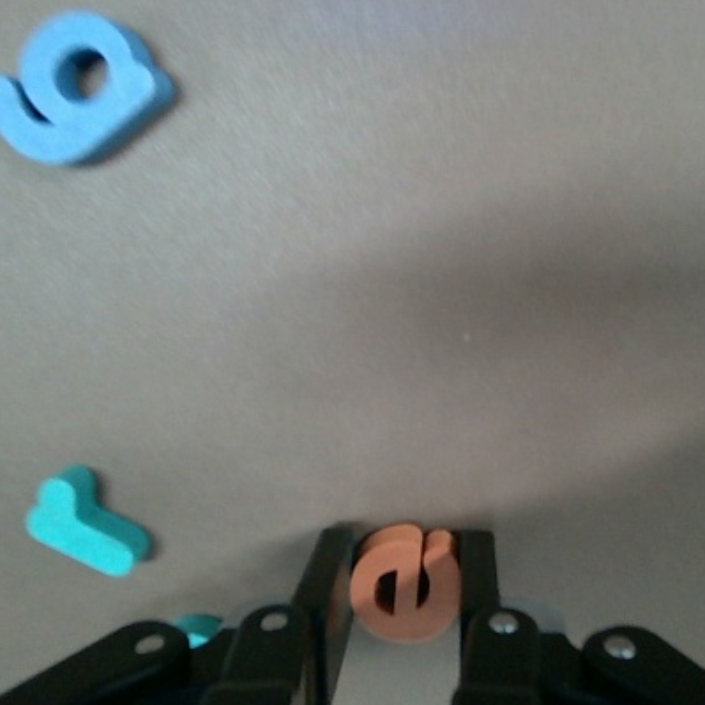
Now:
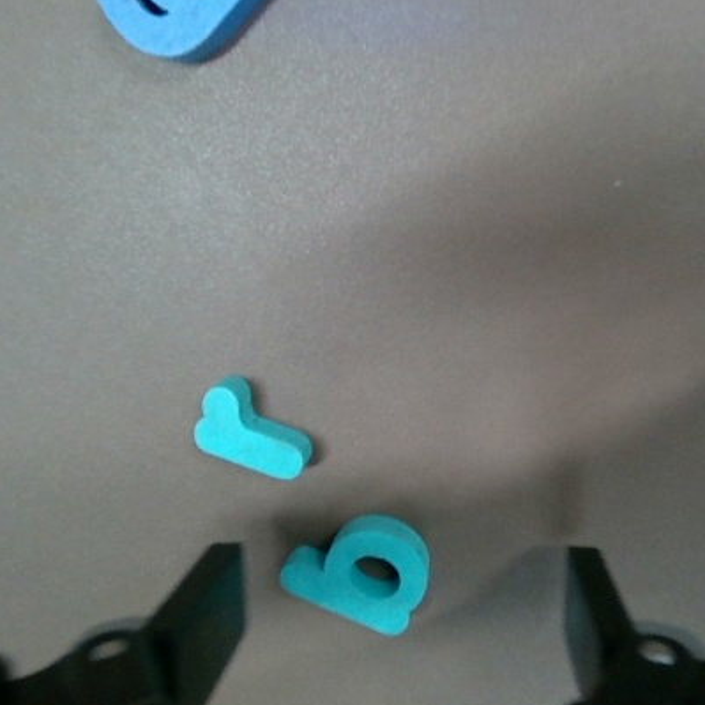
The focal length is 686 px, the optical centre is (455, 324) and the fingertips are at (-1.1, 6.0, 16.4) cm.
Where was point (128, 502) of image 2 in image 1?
out of view
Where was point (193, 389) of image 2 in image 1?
[33, 477]
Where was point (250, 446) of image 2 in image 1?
[81, 538]
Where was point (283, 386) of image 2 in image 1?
[130, 478]
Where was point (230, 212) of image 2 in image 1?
[94, 309]
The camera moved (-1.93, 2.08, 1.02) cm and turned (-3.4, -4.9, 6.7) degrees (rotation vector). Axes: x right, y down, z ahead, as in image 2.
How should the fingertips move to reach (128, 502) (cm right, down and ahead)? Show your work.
In image 1: out of view, so can't triangulate
Estimated depth ~ 16.5 cm
Right of the camera = (x - centre x) * depth / focal length = (128 - 455) * 16.5 / 686 = -7.9 cm
Down from the camera = (y - centre y) * depth / focal length = (502 - 324) * 16.5 / 686 = 4.3 cm
From the fingertips = (right, down, depth) - fingertips = (-7.9, 4.3, 16.5) - (-1.1, 6.0, 16.4) = (-6.8, -1.7, 0.1) cm
If I closed now, would that point be between the fingertips? no
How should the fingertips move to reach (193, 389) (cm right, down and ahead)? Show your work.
In image 1: (33, 477)
Lens distortion: small
Corrected for the turn = (33, 477) rotated by (3.4, 4.9, -6.7) degrees = (131, 471)
Disparity in y = 471 - 389 = 82 px
Pixels from centre = 471 - 324 = 147 px
Depth = (focal length * move down - pixels from centre * move ahead) / disparity = (686 * 2.08 - 147 * 1.02) / 82 = (1426.88 - 149.94) / 82 = 1276.94 / 82 = 15.6 cm
Right of the camera = (x - centre x) * depth / focal length = (193 - 455) * 15.6 / 686 = -6.0 cm
Down from the camera = (y - centre y) * depth / focal length = (389 - 324) * 15.6 / 686 = 1.5 cm
From the fingertips = (right, down, depth) - fingertips = (-6.0, 1.5, 15.6) - (-1.1, 6.0, 16.4) = (-4.9, -4.5, -0.8) cm
If I closed now, would that point be between the fingertips? no
